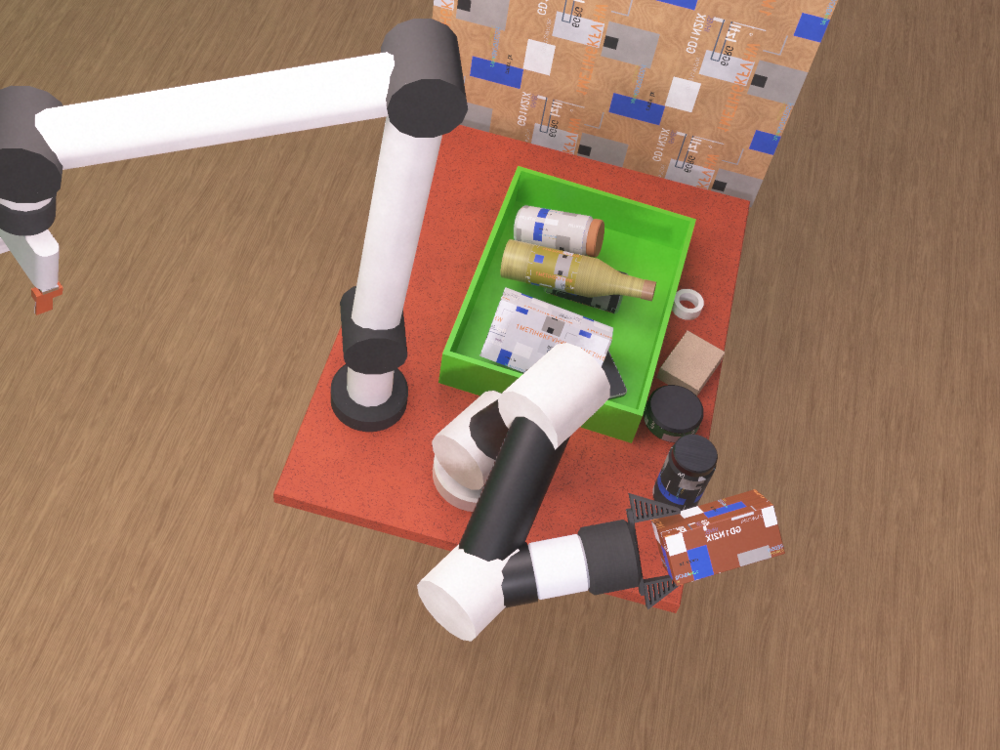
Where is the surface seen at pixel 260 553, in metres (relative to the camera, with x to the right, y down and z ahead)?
(-0.507, 0.377, 2.686)

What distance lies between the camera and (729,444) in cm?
298.5

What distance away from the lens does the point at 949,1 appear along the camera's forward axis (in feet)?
13.280

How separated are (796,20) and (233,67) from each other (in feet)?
6.566

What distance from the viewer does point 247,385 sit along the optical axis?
114.89 inches

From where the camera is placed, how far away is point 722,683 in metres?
2.644

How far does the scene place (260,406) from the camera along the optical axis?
2.890m

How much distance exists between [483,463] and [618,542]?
255mm

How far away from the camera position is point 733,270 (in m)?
2.088

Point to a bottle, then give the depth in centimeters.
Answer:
(569, 272), 189.4 centimeters

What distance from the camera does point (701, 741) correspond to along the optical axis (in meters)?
2.568

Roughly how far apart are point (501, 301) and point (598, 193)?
1.087ft

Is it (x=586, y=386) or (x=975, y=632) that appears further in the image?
(x=975, y=632)

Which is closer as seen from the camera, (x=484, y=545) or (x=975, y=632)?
(x=484, y=545)

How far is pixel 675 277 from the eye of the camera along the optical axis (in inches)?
77.37

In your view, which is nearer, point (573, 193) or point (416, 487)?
point (416, 487)

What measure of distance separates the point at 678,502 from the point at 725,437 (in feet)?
4.105

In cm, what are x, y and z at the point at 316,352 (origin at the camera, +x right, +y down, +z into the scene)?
(-43.1, -5.4, 299.3)
